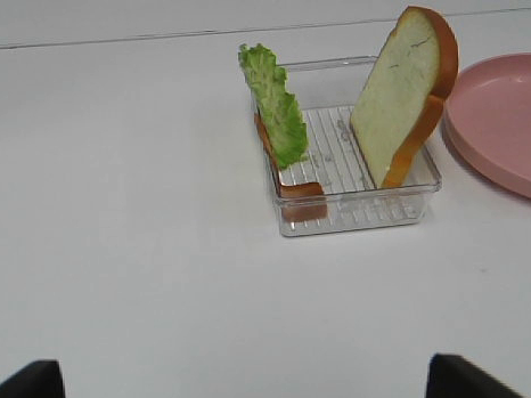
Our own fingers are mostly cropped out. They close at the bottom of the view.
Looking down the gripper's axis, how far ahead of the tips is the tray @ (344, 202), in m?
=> around 0.327 m
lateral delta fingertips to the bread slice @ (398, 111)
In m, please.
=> 0.135 m right
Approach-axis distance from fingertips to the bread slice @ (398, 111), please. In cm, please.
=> around 37.8 cm
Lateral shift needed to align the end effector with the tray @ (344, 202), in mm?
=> 85 mm right
